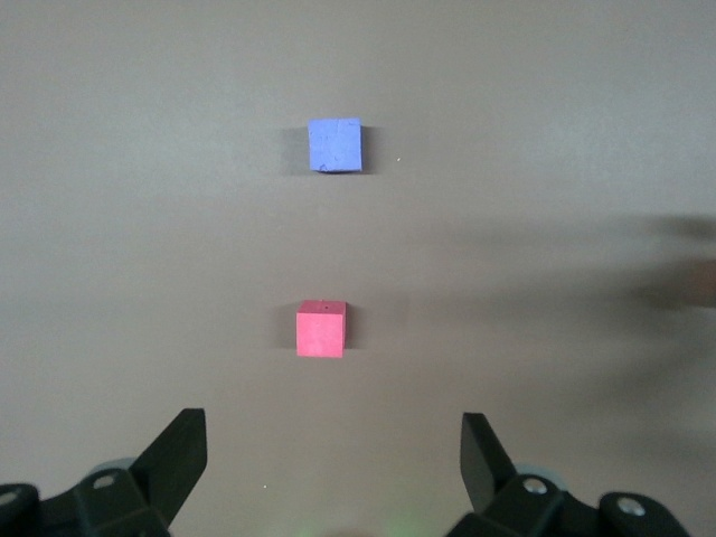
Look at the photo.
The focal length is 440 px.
depth of the pinkish-red cube at 321,329
Answer: 56.0cm
From where this photo was taken, how far away is the point at 420,316?
Answer: 61.2cm
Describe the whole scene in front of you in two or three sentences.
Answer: Two small cubes, one blue and one pink, sit apart on a plain grey surface, with the blue one farther up the view. My two dark gripper fingers reach in from the bottom corners. At the right edge there is a blurry brownish shape, with soft shadows spreading across the surface beside it.
How far from the point at 19,284 is the point at 602,229?
Answer: 81.7cm
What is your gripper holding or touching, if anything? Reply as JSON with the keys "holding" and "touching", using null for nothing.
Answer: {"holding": null, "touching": null}
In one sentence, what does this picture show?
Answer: It shows a blue cube and a pink cube on a plain grey surface, with the open black fingers of a gripper at the bottom and a blurry brownish shape at the right edge.
How far is the point at 336,147 from where the picture was taken?
Answer: 51.6cm
